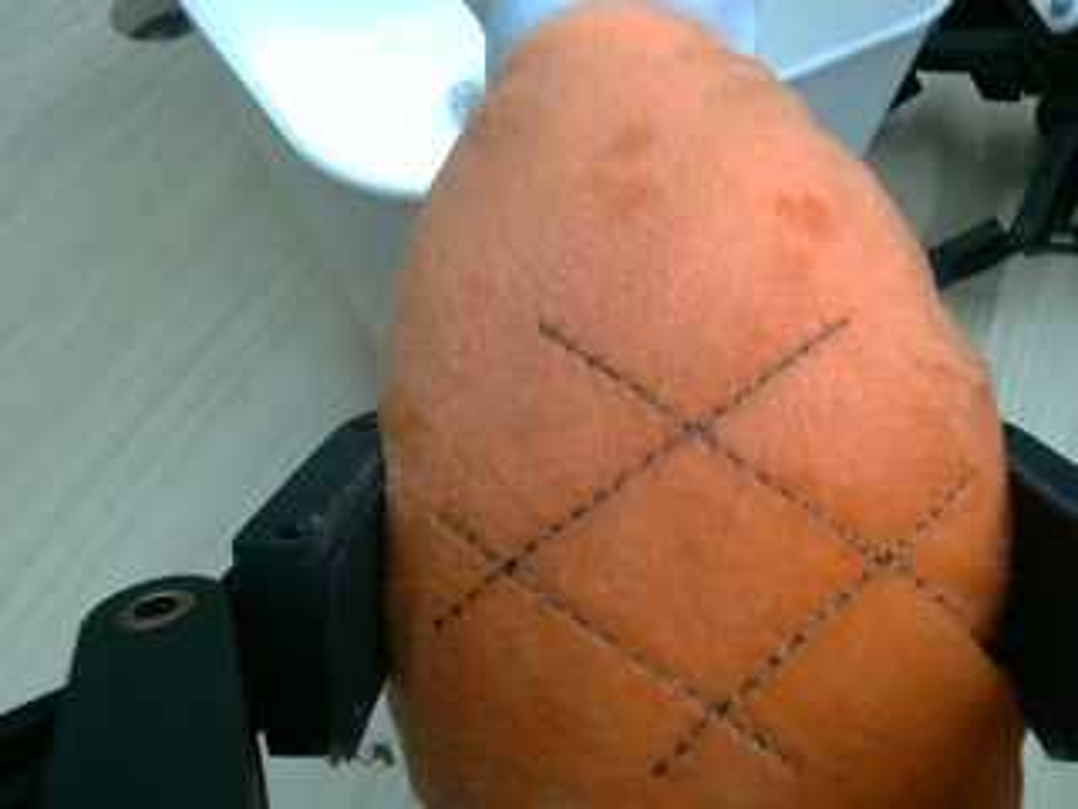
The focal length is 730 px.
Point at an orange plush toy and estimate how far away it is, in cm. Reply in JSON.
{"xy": [692, 436], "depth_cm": 6.4}
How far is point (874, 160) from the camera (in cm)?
36.6
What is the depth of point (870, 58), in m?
0.180
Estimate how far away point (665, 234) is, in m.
0.066
